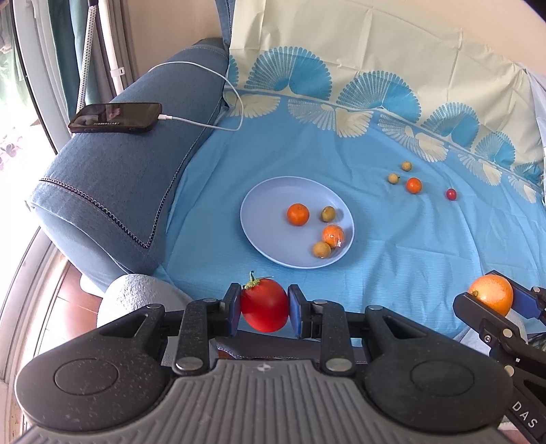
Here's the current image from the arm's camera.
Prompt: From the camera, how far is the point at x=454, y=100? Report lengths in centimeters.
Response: ~57.1 cm

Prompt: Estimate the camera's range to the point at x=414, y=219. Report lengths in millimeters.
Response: ~475 mm

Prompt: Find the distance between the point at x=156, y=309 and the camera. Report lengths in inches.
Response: ~3.6 in

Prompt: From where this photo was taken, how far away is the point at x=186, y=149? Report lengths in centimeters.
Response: ~47.1 cm

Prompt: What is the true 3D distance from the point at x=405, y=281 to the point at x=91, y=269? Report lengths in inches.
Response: ~20.5 in

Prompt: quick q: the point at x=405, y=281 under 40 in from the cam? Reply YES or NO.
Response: YES

